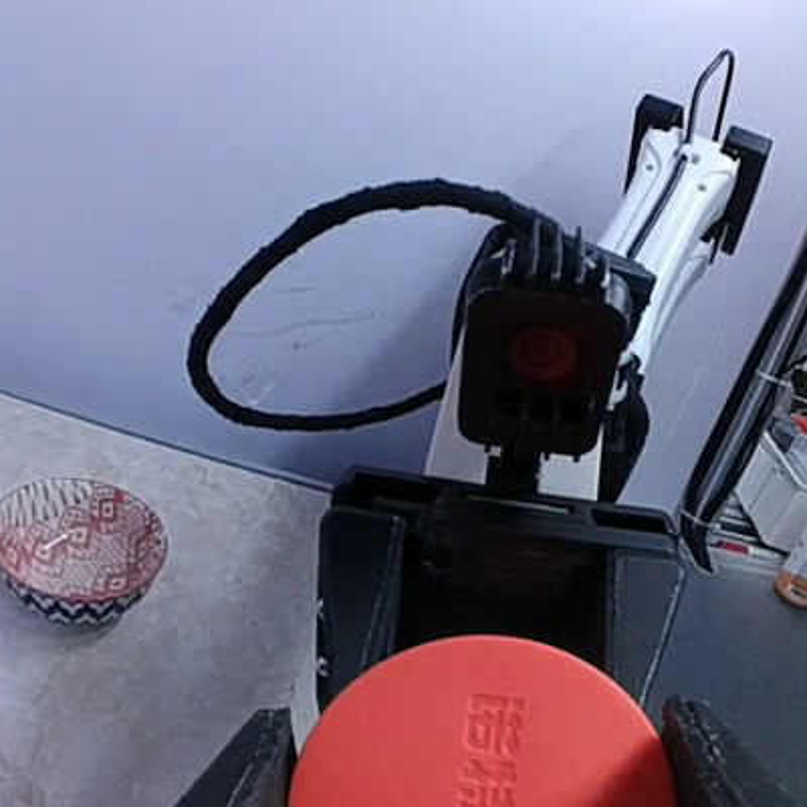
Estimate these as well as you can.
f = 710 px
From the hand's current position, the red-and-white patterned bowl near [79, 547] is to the left.
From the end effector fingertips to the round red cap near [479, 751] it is 13 millimetres.
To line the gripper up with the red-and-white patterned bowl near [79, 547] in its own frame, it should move 265 millimetres left and 198 millimetres down.
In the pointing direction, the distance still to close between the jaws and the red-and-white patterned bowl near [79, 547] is 275 millimetres.
